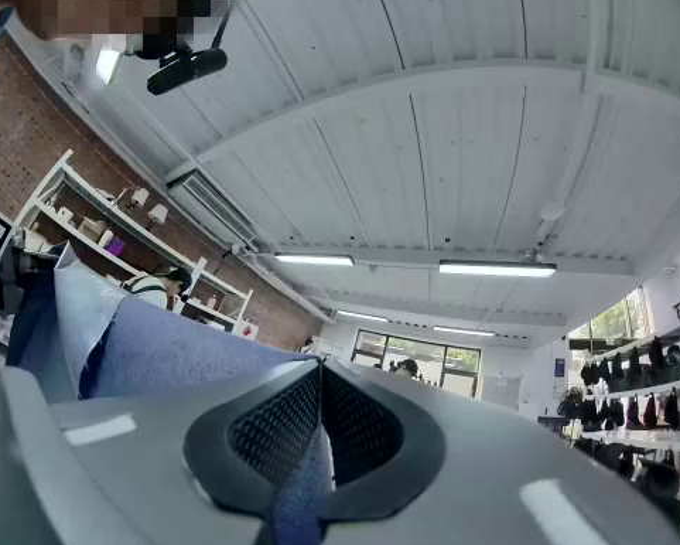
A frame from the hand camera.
how far between pixel [366, 255] and pixel [136, 259]
I need it in feet. 10.0ft
What depth would a depth sensor at the camera report for pixel [146, 259], in feet? 7.2ft
What's the distance to pixel [256, 166] from the camera position, in feet? 6.6ft
please estimate depth for pixel [137, 265]
I need it in feet. 6.9ft
Range to pixel [366, 255], in feet? 9.1ft
For this image, is pixel [136, 259] less than 3.9ft away from the camera? no
How much further away from here is pixel [232, 255] than pixel [395, 140], in feet? 7.1ft
I'm wondering how far pixel [137, 265] is from pixel [256, 166]. I need it in feet. 6.7ft
